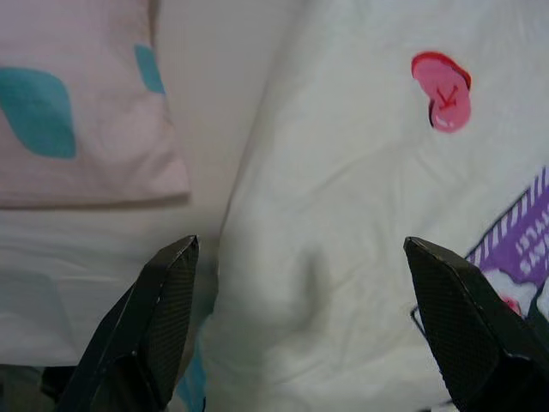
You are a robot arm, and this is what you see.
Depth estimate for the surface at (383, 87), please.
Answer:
28.1cm
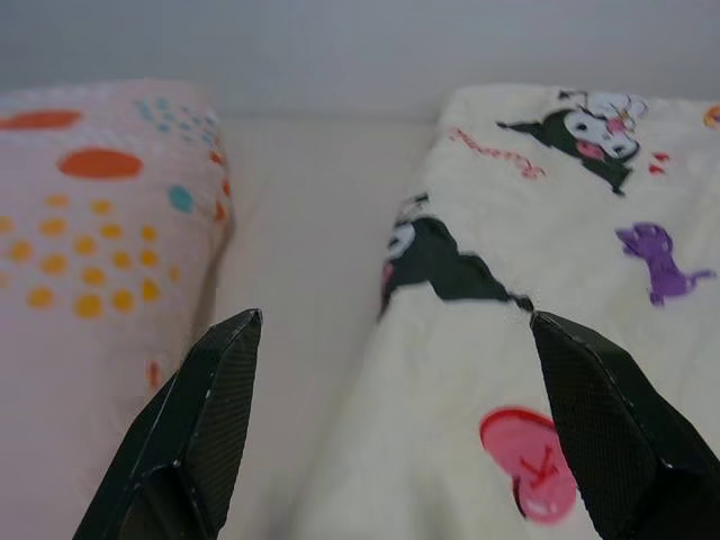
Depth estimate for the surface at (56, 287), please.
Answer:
27.5cm
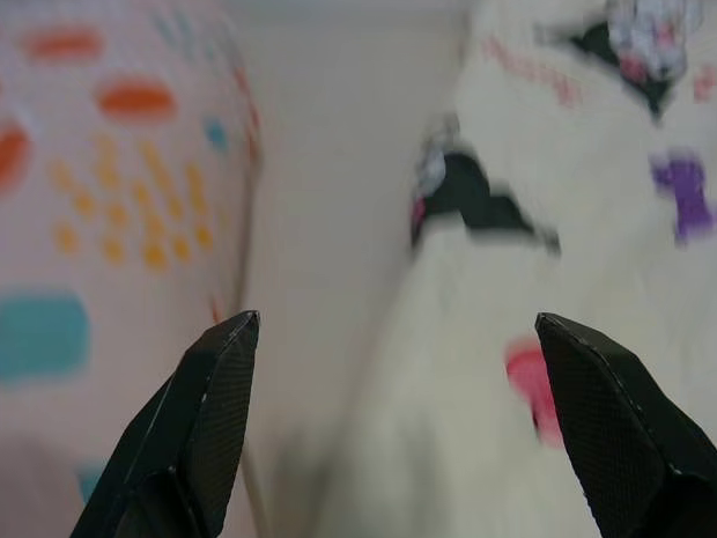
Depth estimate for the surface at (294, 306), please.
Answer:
42.6cm
